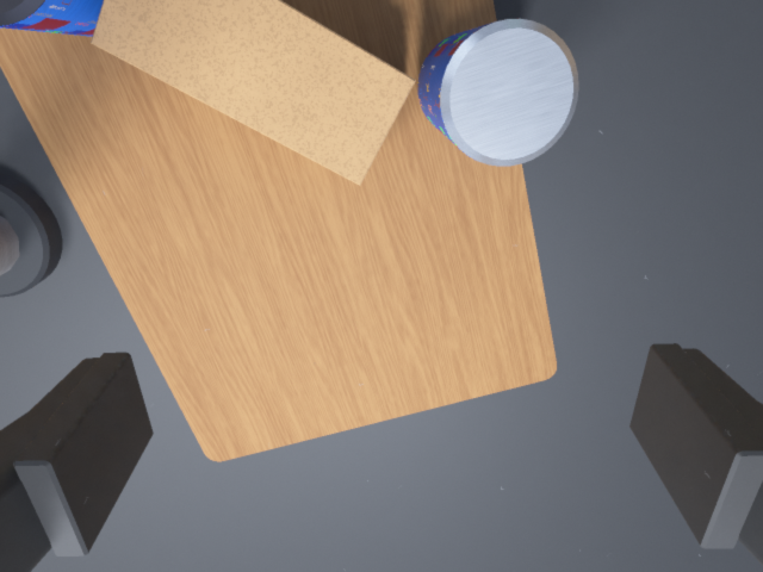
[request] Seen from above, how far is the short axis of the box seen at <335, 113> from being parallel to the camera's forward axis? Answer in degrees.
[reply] ~29 degrees
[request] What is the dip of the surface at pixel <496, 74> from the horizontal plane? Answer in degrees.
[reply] ~0 degrees
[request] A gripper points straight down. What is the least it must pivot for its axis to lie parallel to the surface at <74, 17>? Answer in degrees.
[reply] ~0 degrees
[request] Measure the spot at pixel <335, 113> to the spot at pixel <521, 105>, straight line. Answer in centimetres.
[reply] ~10 centimetres
